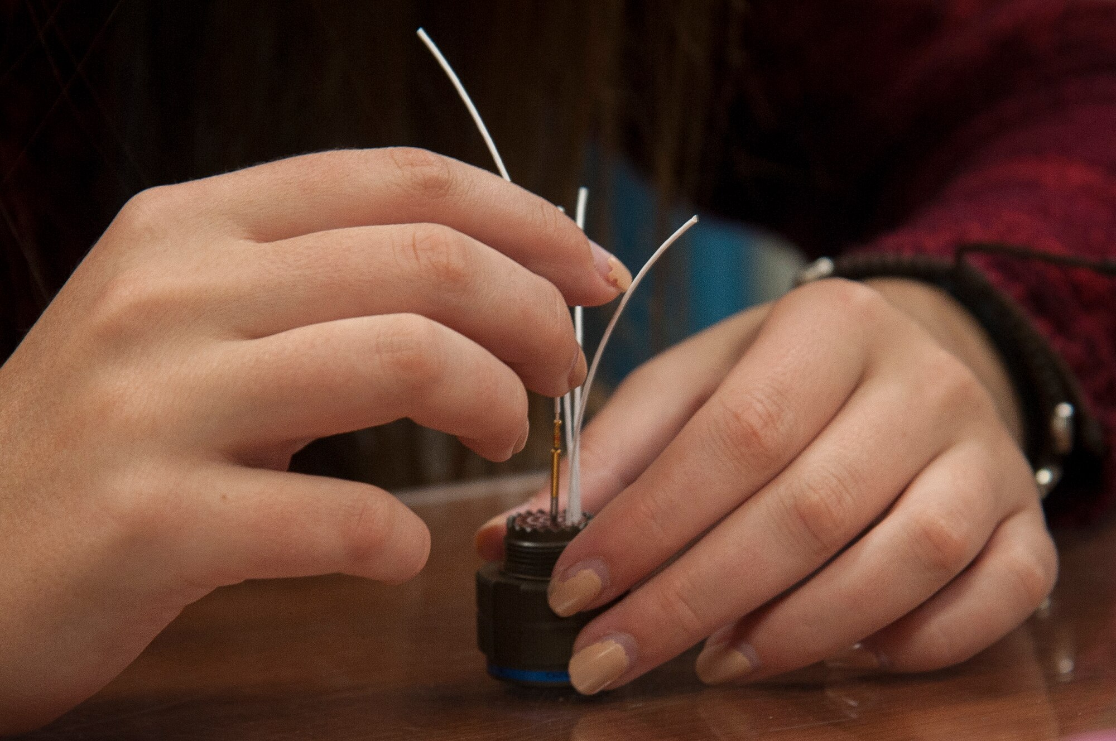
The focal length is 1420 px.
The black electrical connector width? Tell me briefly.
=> The true width of the black electrical connector is 0.03 m.
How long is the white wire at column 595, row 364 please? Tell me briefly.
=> The maximum extent of the white wire at column 595, row 364 is roughly 0.06 m.
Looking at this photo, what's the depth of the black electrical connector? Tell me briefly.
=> Along the camera's viewing axis, the black electrical connector is 0.25 m out.
